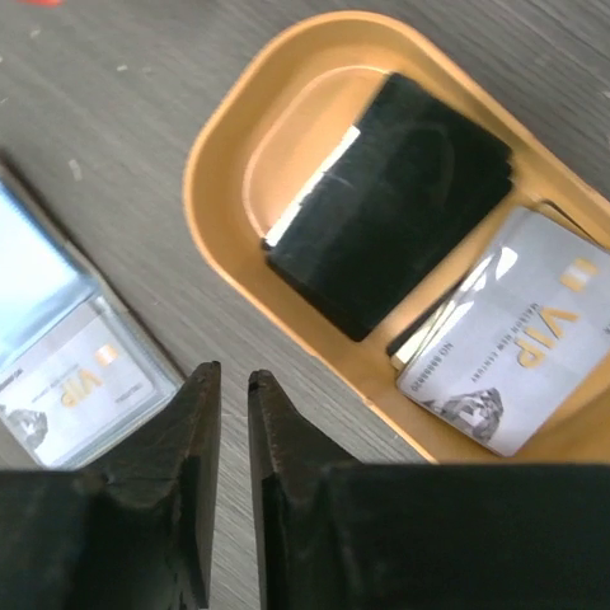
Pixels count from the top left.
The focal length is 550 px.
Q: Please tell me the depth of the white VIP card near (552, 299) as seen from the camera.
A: 20.4cm
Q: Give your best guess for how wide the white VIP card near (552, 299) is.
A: 5.7cm
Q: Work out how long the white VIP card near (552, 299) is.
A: 8.6cm
